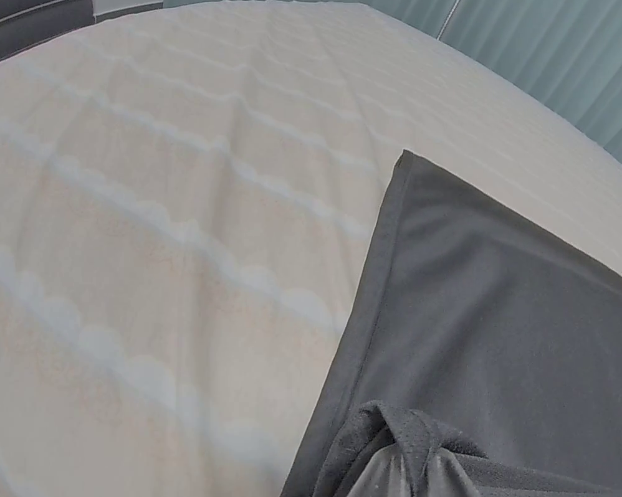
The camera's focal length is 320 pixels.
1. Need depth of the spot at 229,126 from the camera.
around 27.8 centimeters
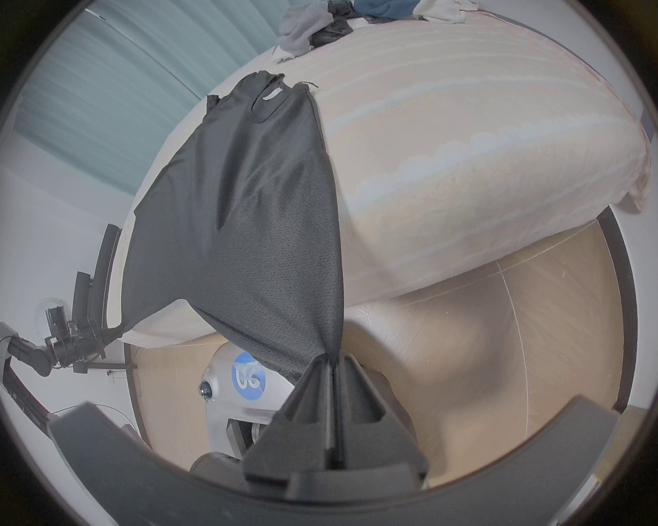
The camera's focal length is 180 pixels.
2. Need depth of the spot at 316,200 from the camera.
around 11.1 centimeters
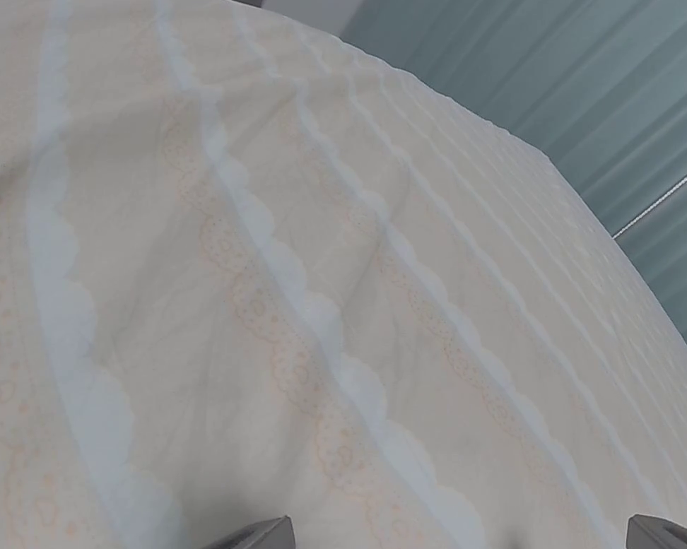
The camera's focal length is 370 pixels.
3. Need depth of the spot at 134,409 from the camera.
around 8.9 centimeters
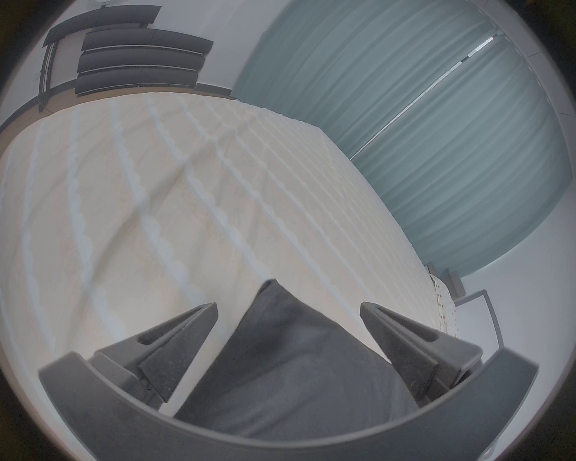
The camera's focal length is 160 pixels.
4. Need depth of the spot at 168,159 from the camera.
around 17.3 centimeters
